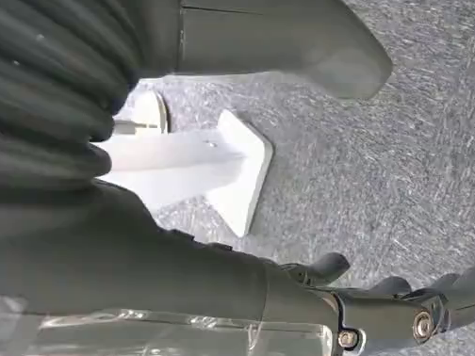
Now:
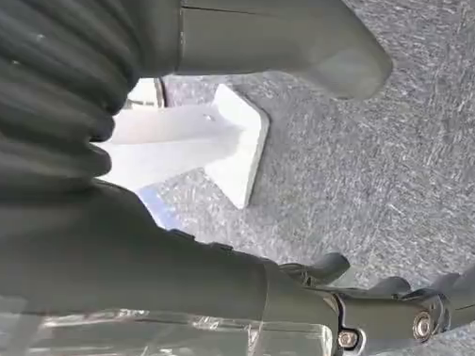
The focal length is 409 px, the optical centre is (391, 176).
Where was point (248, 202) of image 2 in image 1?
[248, 230]
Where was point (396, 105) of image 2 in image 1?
[403, 137]
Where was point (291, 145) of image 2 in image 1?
[294, 174]
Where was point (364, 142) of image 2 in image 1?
[369, 175]
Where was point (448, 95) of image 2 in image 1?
[456, 130]
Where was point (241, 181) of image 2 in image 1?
[242, 209]
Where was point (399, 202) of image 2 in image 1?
[404, 237]
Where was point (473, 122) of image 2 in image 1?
out of view
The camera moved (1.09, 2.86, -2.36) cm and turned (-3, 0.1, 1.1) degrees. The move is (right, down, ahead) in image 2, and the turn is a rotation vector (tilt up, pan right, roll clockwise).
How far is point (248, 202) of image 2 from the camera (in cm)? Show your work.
Same point in image 1: (248, 230)
Lens distortion: small
Without the rotation = (248, 230) rotated by (3, -0.1, -1.1) degrees = (249, 211)
Parallax in y = 211 - 202 = 9 px, too small to triangulate
Estimated depth ~ 128.7 cm
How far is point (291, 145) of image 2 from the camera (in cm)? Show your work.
Same point in image 1: (294, 174)
Lens distortion: small
Without the rotation = (294, 174) rotated by (3, -0.1, -1.1) degrees = (293, 154)
Parallax in y = 154 - 145 = 9 px, too small to triangulate
Estimated depth ~ 113.7 cm
